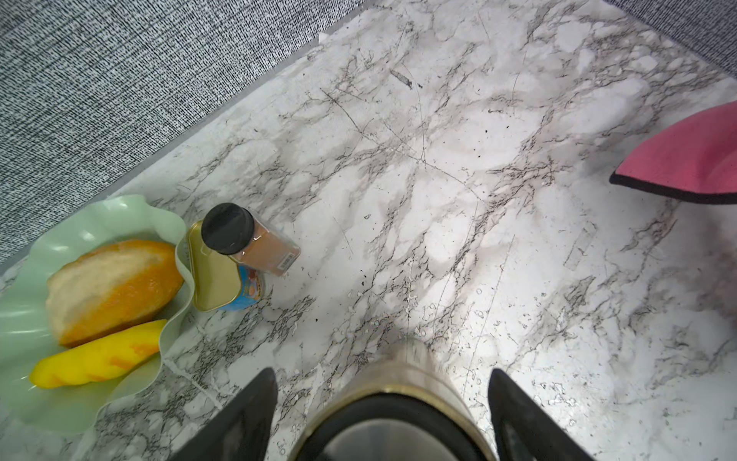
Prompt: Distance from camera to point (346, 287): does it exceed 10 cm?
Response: Yes.

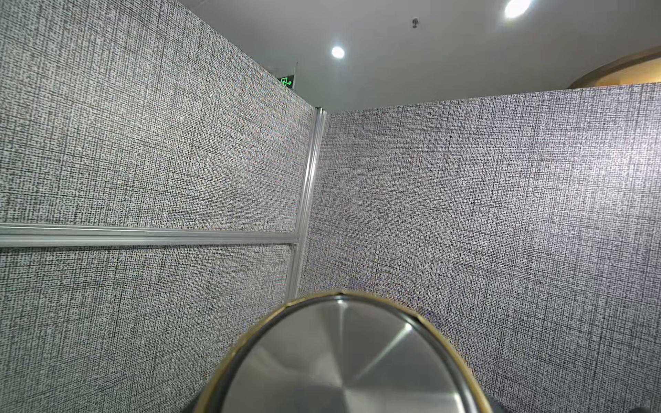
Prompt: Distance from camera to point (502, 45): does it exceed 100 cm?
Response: Yes.

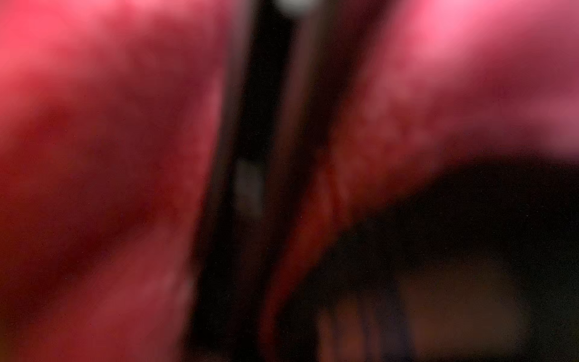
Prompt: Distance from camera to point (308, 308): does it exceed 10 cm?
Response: No.

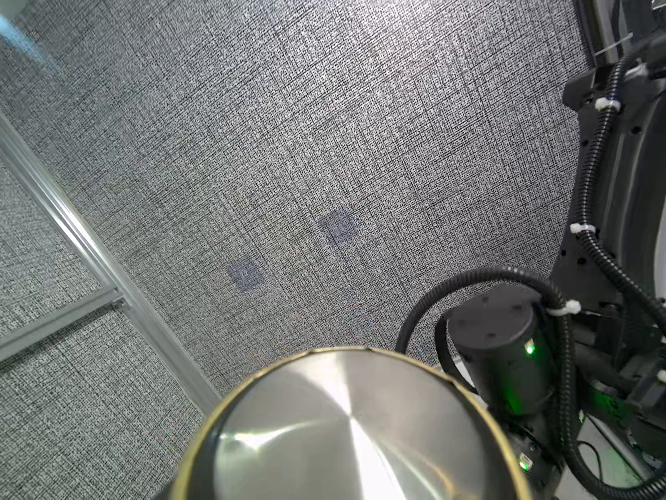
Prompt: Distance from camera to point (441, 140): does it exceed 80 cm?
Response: No.

